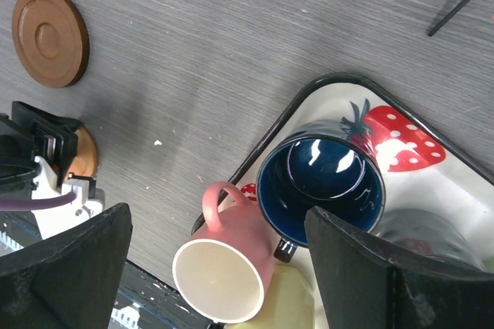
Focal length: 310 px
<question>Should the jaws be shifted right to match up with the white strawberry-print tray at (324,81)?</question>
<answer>Yes</answer>
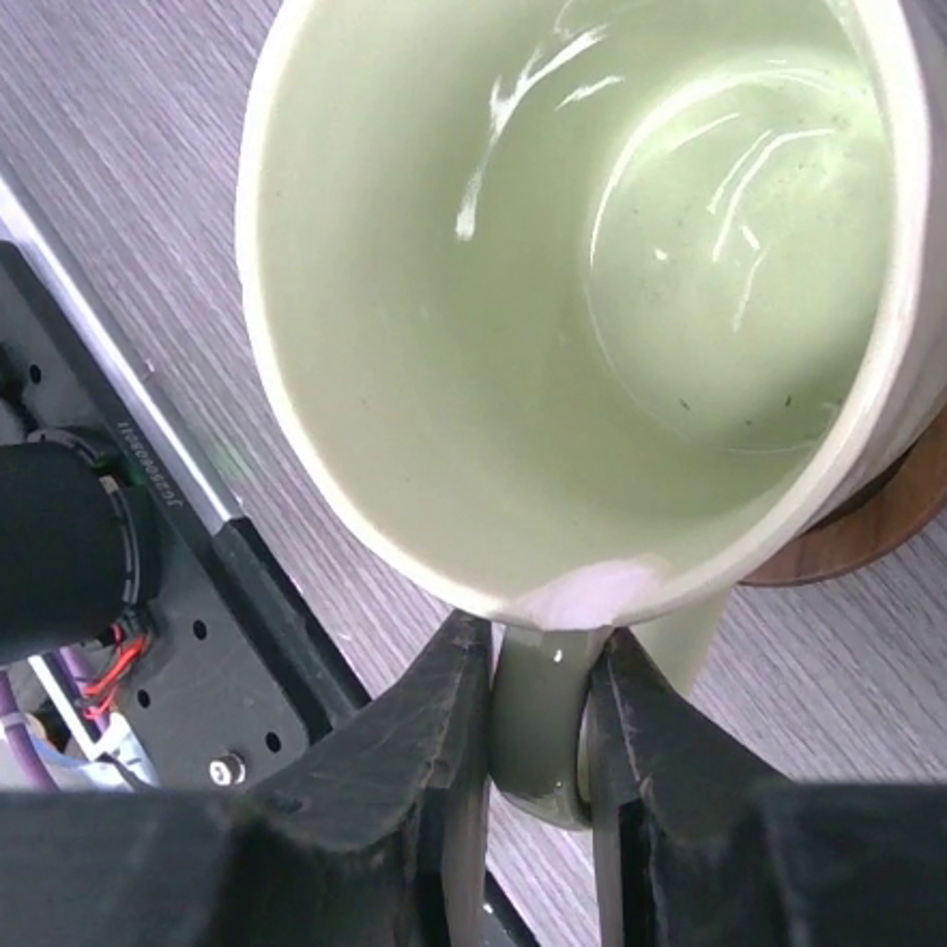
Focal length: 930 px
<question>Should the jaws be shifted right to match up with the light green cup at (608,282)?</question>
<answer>Yes</answer>
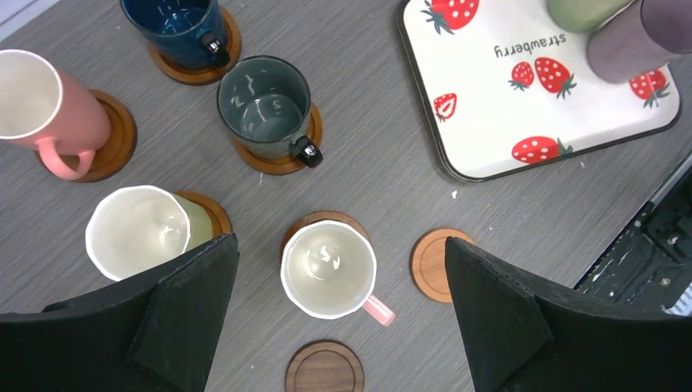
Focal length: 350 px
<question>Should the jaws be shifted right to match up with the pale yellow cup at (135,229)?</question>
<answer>No</answer>
